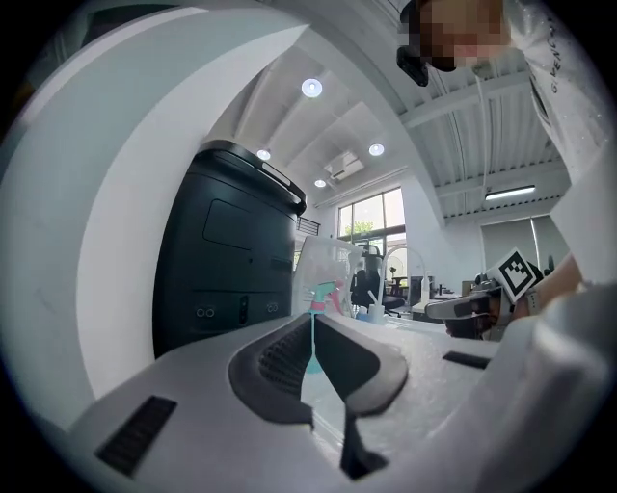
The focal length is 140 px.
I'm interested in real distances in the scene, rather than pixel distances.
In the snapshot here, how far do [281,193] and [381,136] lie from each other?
207.00 inches

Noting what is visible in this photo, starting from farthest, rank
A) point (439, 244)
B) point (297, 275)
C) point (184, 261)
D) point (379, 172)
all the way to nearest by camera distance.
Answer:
point (379, 172)
point (439, 244)
point (297, 275)
point (184, 261)

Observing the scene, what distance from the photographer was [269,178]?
1.542 ft

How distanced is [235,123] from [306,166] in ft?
10.290

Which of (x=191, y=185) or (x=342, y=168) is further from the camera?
(x=342, y=168)

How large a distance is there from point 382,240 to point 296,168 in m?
4.562

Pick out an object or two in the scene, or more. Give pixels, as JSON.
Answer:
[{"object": "spray bottle", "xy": [320, 306]}]

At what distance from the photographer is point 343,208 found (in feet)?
21.305

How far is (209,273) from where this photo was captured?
13.41 inches

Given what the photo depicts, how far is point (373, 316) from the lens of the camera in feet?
1.475

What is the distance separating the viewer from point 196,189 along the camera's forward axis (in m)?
0.329

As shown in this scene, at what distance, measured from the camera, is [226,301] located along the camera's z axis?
36.6cm

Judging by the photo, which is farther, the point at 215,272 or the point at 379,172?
the point at 379,172

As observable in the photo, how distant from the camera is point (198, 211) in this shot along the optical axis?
329 mm

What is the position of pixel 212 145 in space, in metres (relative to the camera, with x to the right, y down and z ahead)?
(-0.272, -0.280, 0.317)

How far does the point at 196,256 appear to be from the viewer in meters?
0.319

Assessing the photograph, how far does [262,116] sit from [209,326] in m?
5.620

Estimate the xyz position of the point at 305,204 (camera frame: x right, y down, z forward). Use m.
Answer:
(-0.019, -0.180, 0.627)
